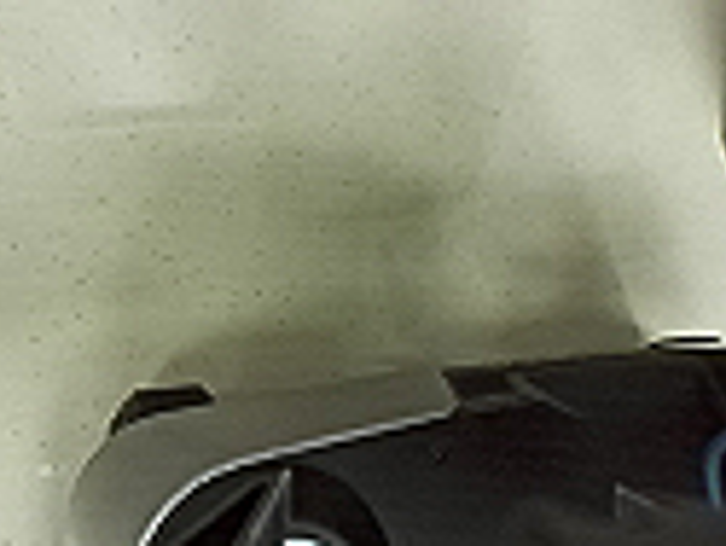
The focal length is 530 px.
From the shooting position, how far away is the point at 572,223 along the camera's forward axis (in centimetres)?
71.0

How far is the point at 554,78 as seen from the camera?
756 millimetres

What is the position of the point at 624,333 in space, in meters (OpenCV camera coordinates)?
(0.349, 0.082, 0.703)

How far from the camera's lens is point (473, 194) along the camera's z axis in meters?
0.65

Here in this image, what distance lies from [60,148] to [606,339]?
65.5 cm

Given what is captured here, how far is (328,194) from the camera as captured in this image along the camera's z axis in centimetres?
56.4

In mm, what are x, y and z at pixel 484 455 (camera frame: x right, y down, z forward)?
(57, 86, 248)

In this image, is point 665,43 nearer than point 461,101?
No

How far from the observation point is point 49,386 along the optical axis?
16.71 inches

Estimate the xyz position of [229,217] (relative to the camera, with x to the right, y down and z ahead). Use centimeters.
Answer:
(-13.0, -5.4, 51.3)

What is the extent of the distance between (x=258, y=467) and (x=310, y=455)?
0.072 ft

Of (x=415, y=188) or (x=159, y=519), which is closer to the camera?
(x=159, y=519)

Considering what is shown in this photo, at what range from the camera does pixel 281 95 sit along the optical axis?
568 mm

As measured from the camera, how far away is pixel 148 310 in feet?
1.52

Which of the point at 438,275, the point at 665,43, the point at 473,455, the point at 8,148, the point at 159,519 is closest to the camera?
the point at 159,519

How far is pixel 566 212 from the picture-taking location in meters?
0.71

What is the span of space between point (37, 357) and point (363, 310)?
29.0 centimetres

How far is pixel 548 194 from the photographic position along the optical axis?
0.70 meters

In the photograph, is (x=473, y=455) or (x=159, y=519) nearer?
(x=159, y=519)

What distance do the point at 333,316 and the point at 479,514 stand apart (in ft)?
1.03

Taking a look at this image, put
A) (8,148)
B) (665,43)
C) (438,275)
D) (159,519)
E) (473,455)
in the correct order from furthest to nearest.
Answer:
(665,43) > (438,275) > (8,148) > (473,455) > (159,519)

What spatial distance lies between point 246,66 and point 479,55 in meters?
0.32

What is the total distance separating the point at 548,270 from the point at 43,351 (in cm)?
55.7
